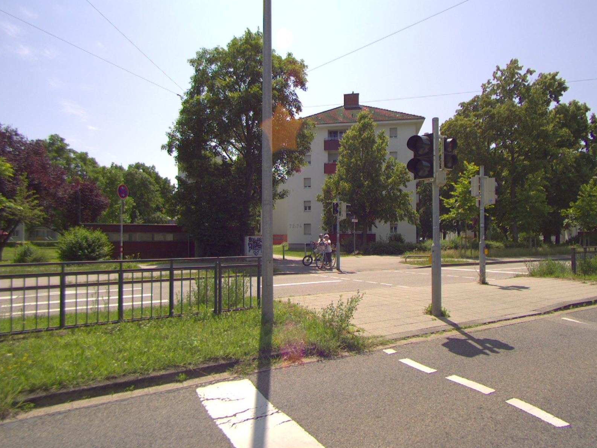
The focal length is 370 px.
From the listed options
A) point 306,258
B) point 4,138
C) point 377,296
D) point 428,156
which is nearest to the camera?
point 428,156

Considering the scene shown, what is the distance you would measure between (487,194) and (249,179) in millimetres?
15539

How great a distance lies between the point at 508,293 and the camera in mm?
8116

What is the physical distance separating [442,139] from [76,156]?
244 feet

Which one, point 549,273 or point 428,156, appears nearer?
point 428,156

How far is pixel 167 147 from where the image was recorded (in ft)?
71.9

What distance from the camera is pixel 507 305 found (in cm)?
704

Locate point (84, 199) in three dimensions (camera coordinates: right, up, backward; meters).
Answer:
(-16.88, 1.87, -29.48)

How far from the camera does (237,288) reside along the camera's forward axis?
6.69 m

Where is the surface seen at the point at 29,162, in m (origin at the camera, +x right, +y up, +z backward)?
(-20.63, 4.53, -28.65)

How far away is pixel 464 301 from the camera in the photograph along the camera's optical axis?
721cm

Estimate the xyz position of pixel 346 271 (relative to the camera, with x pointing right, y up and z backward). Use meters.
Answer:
(1.93, -1.82, -14.76)

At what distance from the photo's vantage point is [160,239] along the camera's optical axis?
24048mm

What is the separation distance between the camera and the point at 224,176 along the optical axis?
75.1ft

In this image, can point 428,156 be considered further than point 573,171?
No

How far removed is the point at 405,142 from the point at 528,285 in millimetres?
5518

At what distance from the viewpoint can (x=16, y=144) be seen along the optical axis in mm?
29141

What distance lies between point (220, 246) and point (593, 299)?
18.6m

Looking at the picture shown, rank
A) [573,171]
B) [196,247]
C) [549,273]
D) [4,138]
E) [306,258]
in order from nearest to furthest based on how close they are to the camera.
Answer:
[549,273] < [306,258] < [196,247] < [4,138] < [573,171]

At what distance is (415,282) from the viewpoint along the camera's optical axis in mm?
10607

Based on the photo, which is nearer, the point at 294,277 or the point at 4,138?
the point at 294,277

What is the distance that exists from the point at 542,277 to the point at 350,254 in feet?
45.5

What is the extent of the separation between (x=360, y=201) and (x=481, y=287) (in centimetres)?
2385
